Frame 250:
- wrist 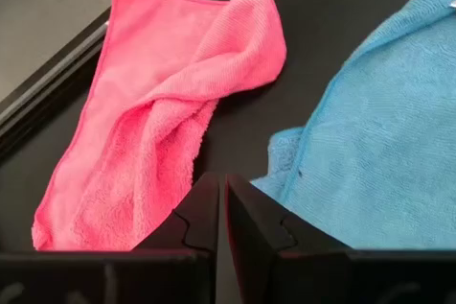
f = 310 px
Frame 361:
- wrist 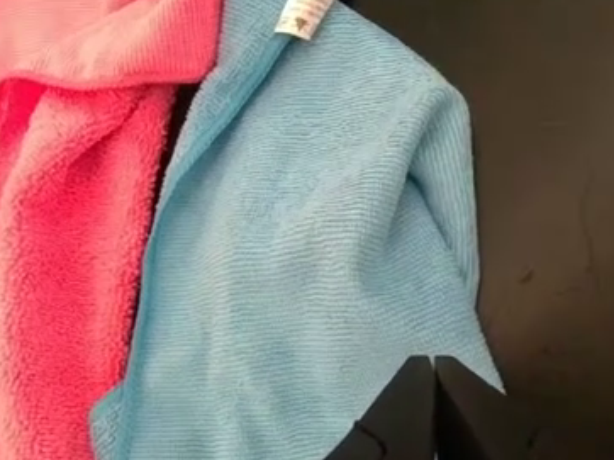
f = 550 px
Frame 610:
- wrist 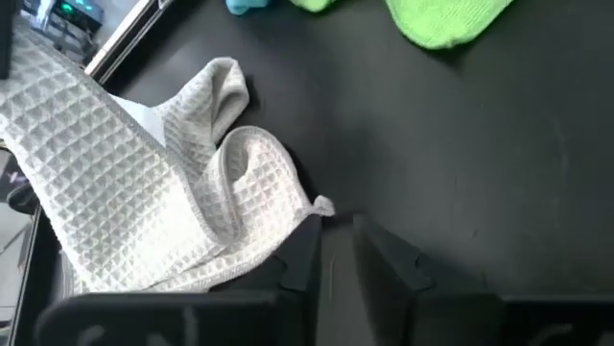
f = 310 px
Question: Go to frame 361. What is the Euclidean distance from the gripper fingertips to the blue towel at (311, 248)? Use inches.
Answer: About 3.5 inches.

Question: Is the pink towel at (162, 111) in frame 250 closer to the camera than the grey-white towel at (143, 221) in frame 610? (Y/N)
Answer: N.

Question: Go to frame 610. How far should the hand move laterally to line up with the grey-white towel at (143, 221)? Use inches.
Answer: Left: 4.1 inches.

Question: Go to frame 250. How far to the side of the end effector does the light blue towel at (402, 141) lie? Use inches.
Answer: Right: 5.8 inches.

